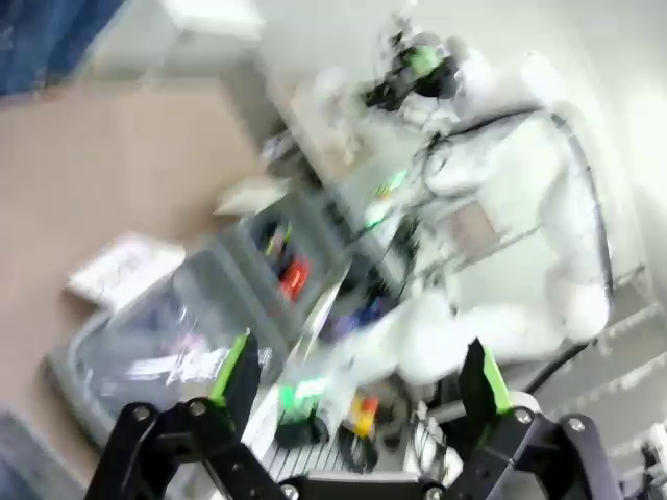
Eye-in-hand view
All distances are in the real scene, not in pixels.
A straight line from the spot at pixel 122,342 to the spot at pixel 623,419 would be 323.2 centimetres long.
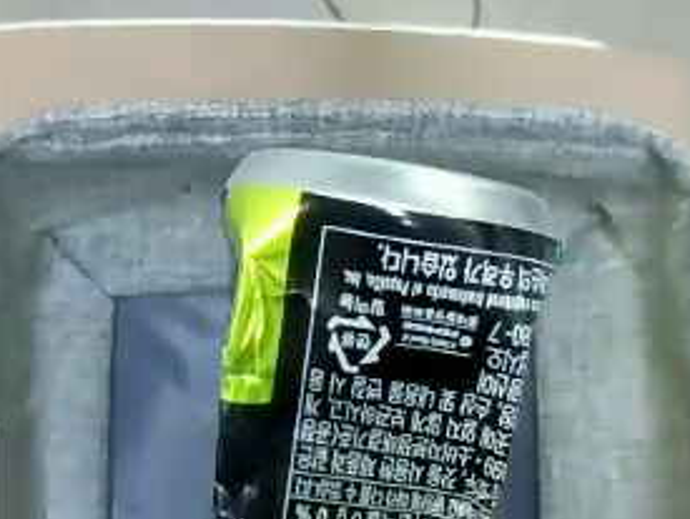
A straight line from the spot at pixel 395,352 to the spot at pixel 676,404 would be 19.3 centimetres long.
